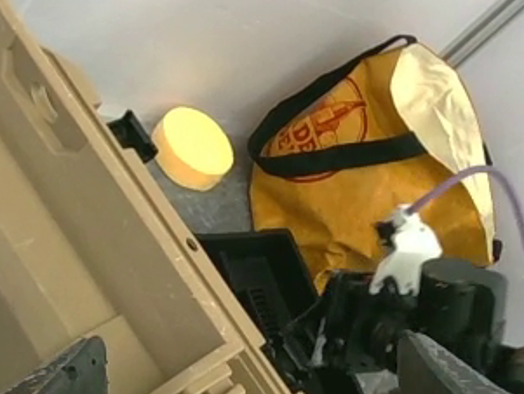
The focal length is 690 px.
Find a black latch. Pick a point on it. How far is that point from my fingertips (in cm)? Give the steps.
Where the fingertips would meet: at (250, 347), depth ≈ 14.9 cm
Black latch: at (134, 136), depth ≈ 64.4 cm
Ahead = object depth - fingertip depth = 64.4 - 14.9 = 49.5 cm
Right of the fingertips ≈ -11.5 cm
Down from the fingertips ≈ -13.2 cm
Total distance = √(ahead² + right² + down²) = √(49.5² + (-11.5)² + (-13.2)²) = 52.5 cm
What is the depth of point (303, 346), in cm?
69.2
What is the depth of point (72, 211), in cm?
22.6
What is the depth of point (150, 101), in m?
0.89
